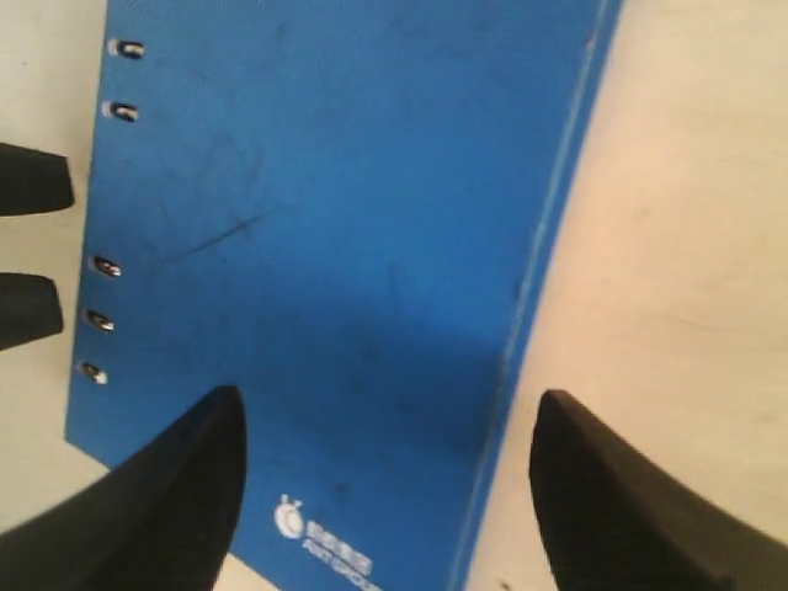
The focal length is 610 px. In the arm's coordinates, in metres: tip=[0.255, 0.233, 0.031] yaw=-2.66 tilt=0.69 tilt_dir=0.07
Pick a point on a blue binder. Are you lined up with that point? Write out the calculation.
Blue binder: pixel (329, 184)
Going straight down, the gripper lands at: (441, 408)
Error right in the image: about -0.035 m
Error up in the image: about 0.050 m
Image right, in the arm's axes = (cos(yaw), sin(yaw)) = (cos(-2.66), sin(-2.66)) = (-0.886, -0.463)
Image up, in the arm's axes = (-sin(yaw), cos(yaw)) = (0.463, -0.886)
Move = error right * image right + error up * image up = -0.035 * (-0.886, -0.463) + 0.050 * (0.463, -0.886) = (0.054, -0.028) m
Goal = tip + move = (0.255, 0.233) + (0.054, -0.028) = (0.309, 0.205) m
Length of the move = sqrt(0.054^2 + (-0.028)^2) = 0.061 m
Lined up (within 0.02 m)? 0.061 >= 0.02, so no
